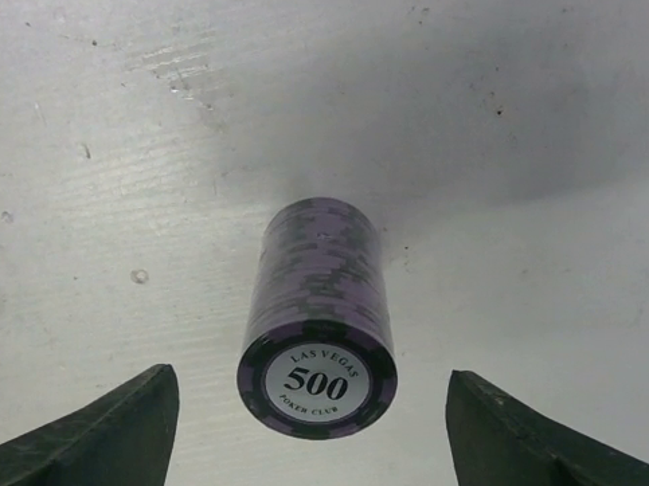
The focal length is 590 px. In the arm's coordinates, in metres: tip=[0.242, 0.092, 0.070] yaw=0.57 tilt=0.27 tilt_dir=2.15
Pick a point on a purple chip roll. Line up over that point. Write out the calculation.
Purple chip roll: pixel (316, 377)
Spot straight below the gripper: (310, 377)
Error right in the picture ≈ 0.002 m
Error up in the picture ≈ 0.003 m
Picture right, in the arm's axes = (cos(yaw), sin(yaw)) = (cos(0.57), sin(0.57)) = (0.842, 0.540)
Picture up, in the arm's axes = (-sin(yaw), cos(yaw)) = (-0.540, 0.842)
Move = error right × picture right + error up × picture up = 0.002 × (0.842, 0.540) + 0.003 × (-0.540, 0.842) = (0.000, 0.004) m
Goal = tip + move = (0.242, 0.092) + (0.000, 0.004) = (0.242, 0.096) m
Distance to move = √(0.000² + 0.004²) = 0.004 m
Lined up before moving (within 0.02 m)? 0.004 < 0.02, so yes
